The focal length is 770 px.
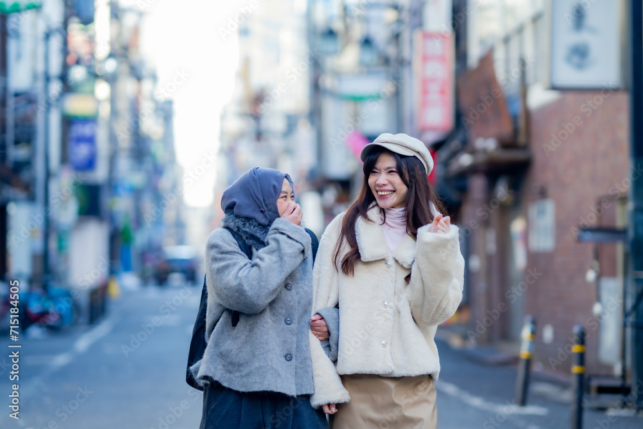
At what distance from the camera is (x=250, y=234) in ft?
10.7

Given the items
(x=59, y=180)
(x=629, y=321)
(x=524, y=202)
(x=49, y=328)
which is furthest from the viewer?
(x=59, y=180)

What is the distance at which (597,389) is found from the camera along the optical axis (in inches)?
342

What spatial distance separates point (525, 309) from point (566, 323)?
2057mm

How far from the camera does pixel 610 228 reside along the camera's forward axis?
8945 mm

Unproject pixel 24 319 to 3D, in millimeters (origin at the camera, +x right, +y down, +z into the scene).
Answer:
(-6498, 2309, 16859)

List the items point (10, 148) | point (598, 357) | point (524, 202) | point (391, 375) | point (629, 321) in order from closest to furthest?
point (391, 375) < point (629, 321) < point (598, 357) < point (524, 202) < point (10, 148)

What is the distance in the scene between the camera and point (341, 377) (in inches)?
133

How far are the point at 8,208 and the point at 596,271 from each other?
18262 millimetres

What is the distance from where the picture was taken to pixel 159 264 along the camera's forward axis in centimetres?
4469

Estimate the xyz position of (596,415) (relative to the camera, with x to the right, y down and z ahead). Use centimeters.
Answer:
(291, 212, 814)

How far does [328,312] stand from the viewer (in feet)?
11.1

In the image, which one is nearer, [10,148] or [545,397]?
[545,397]

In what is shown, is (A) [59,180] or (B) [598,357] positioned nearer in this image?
(B) [598,357]

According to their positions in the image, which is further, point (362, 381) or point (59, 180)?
point (59, 180)

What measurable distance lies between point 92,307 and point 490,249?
1000 cm

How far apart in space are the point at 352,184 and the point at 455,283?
94.4 ft

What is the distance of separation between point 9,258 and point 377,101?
13.6 m

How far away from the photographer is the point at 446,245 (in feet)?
10.3

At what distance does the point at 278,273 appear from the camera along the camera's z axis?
10.3 feet

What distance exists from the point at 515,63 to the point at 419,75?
9.85ft

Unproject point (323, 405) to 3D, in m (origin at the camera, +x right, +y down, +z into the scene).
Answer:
(0.01, 0.82, 3.29)

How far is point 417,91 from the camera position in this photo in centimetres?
1723
